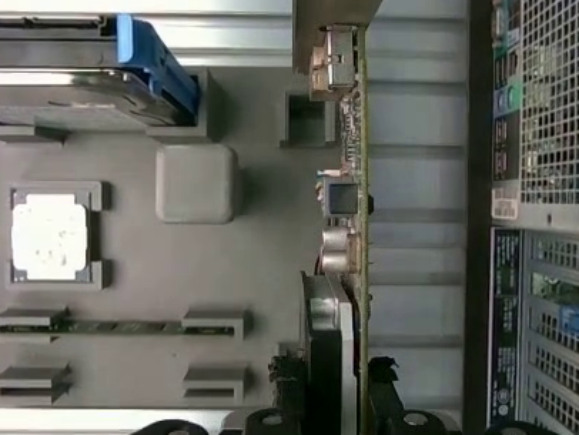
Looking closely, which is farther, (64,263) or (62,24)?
(64,263)

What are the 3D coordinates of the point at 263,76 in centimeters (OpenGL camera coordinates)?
(-1.6, 8.6, -34.2)

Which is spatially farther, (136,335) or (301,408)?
(136,335)

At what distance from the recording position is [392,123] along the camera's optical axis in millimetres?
348

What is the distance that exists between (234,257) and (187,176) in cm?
14.8

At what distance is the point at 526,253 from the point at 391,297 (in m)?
0.085

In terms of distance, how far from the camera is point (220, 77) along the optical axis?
0.343m

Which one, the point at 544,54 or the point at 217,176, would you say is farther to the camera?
the point at 544,54

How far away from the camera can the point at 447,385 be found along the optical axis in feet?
1.161

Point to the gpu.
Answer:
[345, 146]

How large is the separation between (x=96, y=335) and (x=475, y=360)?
0.730 ft

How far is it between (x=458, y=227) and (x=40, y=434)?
0.295 m

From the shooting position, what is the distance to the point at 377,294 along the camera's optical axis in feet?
1.158

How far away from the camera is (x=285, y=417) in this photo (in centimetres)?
11.2

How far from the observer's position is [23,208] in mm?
330

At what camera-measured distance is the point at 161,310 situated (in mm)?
348

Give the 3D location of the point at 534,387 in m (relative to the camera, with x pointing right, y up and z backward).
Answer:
(0.140, -0.097, -0.318)

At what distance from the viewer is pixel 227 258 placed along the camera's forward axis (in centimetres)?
34.7
